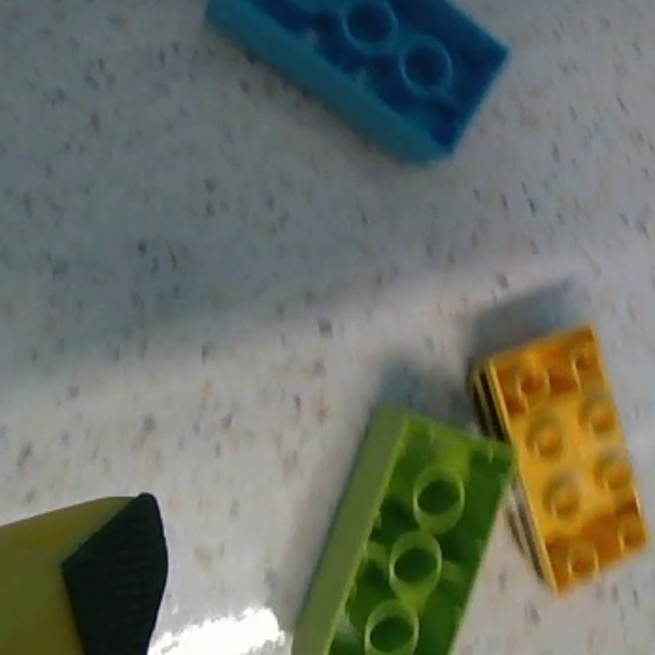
- With y measured upward from the image's bottom edge, which of the blue brick seen at [359, 17] or the orange brick seen at [567, 461] comes first when sorting by y descending?
- the blue brick
- To crop the orange brick seen at [567, 461] out of this picture while leaving the blue brick seen at [359, 17] in, which edge, right or left, should the crop come from?
- right
- Claim one: the orange brick seen at [567, 461] sits left of the green brick seen at [406, 559]. Claim two: the orange brick seen at [567, 461] sits right of the green brick seen at [406, 559]. Which claim is false, the first claim or the second claim?
- the first claim
